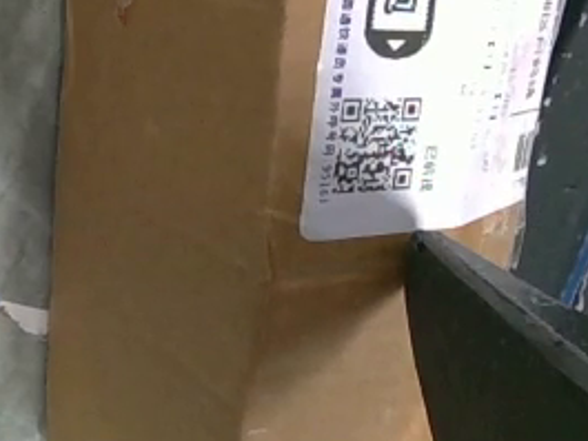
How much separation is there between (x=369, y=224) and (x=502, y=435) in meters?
0.047

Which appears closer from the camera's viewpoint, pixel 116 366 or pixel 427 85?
pixel 427 85

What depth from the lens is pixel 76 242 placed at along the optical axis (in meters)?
0.187

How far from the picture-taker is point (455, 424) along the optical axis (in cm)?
12.7

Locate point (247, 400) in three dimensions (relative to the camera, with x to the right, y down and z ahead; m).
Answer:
(-0.008, 0.030, 0.149)

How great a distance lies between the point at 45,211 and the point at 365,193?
0.276 ft

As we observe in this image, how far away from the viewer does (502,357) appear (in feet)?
0.356

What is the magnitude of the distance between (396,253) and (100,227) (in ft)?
0.203

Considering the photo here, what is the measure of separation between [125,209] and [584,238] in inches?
9.04

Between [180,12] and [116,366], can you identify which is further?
[116,366]

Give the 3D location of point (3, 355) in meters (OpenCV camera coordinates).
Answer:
(-0.068, 0.032, 0.199)

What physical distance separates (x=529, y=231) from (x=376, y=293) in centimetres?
18.4

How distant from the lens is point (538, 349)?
9.8 cm

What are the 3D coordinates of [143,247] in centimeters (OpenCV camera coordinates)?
(-2.9, 0.5, 16.6)

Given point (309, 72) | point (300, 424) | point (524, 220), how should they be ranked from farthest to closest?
point (524, 220), point (300, 424), point (309, 72)

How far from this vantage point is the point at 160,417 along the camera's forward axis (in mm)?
169

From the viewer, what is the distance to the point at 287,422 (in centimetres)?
15.4

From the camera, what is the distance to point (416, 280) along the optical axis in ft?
0.480

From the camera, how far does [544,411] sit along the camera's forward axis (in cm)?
9.7

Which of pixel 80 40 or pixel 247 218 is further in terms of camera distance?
pixel 80 40

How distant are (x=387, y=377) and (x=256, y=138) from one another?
5.4 cm

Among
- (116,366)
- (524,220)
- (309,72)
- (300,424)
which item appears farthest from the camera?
(524,220)

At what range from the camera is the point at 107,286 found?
17.8cm
